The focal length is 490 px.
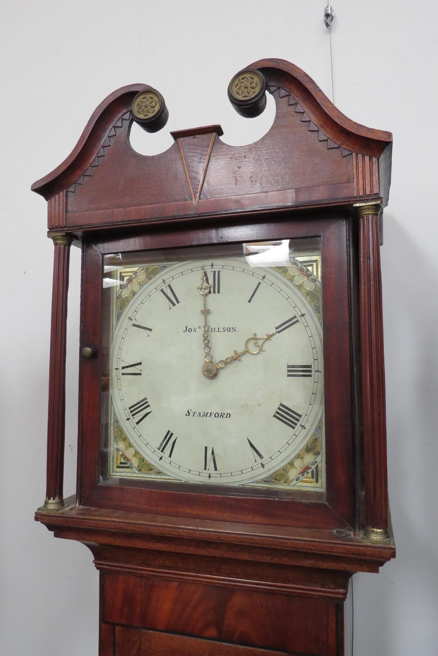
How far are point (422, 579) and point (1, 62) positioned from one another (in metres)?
1.83

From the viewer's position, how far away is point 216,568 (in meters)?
0.78

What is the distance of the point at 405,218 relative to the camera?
1161mm

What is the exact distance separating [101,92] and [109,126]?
0.67 meters

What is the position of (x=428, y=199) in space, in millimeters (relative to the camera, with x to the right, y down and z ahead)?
(493, -302, 1148)

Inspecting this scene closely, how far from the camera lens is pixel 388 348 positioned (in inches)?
45.4

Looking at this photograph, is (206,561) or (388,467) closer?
(206,561)

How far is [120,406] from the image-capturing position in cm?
84

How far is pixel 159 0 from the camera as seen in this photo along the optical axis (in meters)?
1.38

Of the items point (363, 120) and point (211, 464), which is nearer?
point (211, 464)

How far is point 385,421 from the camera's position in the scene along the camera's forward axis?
0.70 meters

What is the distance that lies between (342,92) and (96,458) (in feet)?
3.37

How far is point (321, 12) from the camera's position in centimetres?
123

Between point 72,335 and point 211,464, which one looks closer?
point 211,464

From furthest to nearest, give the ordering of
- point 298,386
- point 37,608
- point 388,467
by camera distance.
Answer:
1. point 37,608
2. point 388,467
3. point 298,386

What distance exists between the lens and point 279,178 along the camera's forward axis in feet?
2.46

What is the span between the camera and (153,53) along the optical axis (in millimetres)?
1369

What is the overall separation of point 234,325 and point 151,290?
16 centimetres

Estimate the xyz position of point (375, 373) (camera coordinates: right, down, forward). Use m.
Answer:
(0.23, 0.07, 0.71)

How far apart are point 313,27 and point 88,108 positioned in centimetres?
65

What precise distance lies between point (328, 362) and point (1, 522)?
115cm

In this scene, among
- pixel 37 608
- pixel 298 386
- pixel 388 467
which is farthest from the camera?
pixel 37 608

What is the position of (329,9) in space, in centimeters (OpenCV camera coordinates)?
(27, -79, 121)
